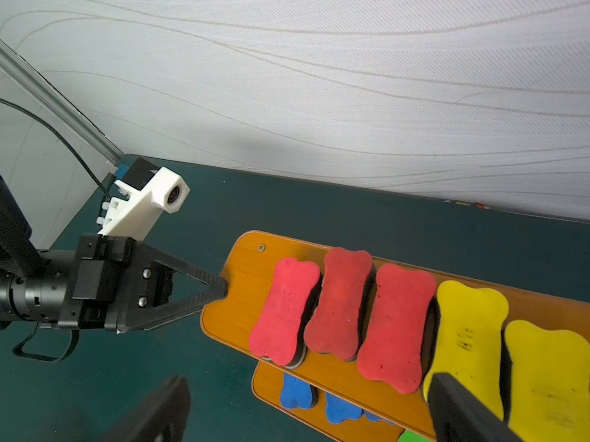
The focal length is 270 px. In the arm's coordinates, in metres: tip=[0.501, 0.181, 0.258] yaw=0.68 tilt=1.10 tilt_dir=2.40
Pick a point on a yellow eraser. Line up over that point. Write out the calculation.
Yellow eraser: pixel (469, 334)
Where the gripper would land: (366, 431)
Offset right in the picture ~ 0.075 m
Offset up in the picture ~ 0.037 m
Picture right, in the arm's axes = (cos(yaw), sin(yaw)) = (cos(0.68), sin(0.68)) = (0.778, 0.629)
Picture up, in the arm's axes = (-sin(yaw), cos(yaw)) = (-0.629, 0.778)
Move = offset right * picture right + offset up * picture up = 0.075 * (0.778, 0.629) + 0.037 * (-0.629, 0.778) = (0.035, 0.076) m
Goal = tip + move = (0.501, 0.181) + (0.035, 0.076) = (0.536, 0.257) m
Length of the move = sqrt(0.035**2 + 0.076**2) = 0.084 m
Lined up before the move (within 0.02 m)? 0.084 >= 0.02, so no
